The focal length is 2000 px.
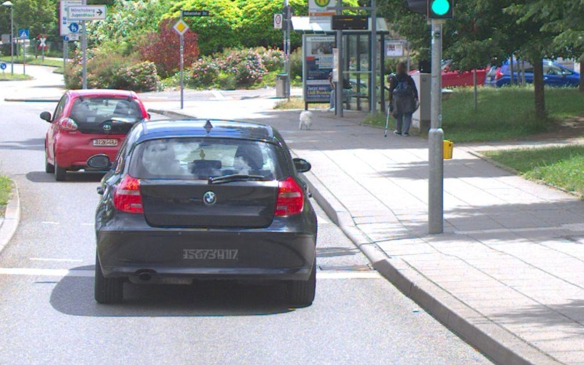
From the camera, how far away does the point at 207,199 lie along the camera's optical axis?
14419 millimetres

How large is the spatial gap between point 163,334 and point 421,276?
3.64 m

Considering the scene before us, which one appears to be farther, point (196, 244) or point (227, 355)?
point (196, 244)

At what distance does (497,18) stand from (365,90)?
1812 centimetres

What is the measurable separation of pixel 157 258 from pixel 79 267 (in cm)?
424

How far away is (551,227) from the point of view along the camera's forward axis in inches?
866

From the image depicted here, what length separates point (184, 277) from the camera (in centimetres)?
1437

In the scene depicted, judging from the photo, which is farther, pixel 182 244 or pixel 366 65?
pixel 366 65

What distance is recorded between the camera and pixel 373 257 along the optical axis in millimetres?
20107

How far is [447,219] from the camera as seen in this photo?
23359mm

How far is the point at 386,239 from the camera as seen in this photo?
70.3 ft

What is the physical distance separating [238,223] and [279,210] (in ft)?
1.02

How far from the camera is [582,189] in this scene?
26.8 meters

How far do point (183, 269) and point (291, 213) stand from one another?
0.89 metres

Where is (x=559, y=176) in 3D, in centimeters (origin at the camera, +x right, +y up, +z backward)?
(384, 9, -2877)

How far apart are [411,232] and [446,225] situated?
56 cm

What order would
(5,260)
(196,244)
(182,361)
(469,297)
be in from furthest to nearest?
(5,260) > (469,297) > (196,244) > (182,361)

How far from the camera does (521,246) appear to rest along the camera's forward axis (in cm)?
2015

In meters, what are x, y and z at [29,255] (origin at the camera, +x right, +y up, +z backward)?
(-2.59, -0.71, -19.67)

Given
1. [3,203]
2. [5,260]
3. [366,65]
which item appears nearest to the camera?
[5,260]

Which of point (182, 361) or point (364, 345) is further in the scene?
point (364, 345)

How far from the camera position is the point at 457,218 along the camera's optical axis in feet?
70.4

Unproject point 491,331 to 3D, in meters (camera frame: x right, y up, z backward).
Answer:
(1.32, -0.98, -13.22)
